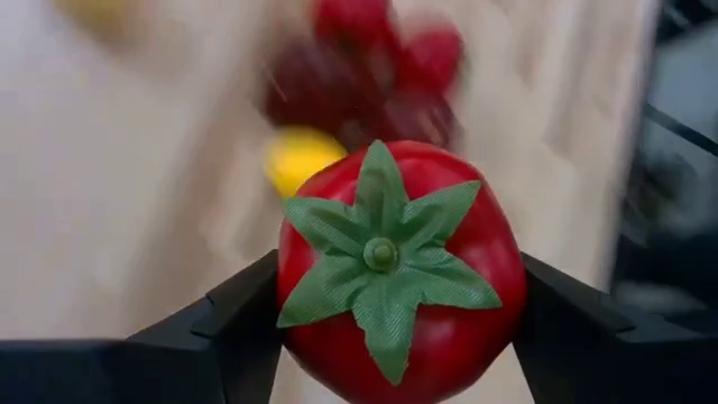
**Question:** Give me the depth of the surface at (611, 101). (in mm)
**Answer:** 411 millimeters

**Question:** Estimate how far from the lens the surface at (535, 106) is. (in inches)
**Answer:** 15 inches

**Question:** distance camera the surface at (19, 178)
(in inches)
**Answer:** 10 inches

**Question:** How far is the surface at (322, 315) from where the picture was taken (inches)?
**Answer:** 3 inches

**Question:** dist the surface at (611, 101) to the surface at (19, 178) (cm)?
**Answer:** 55 centimeters

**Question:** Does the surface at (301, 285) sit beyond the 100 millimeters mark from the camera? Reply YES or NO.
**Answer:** NO

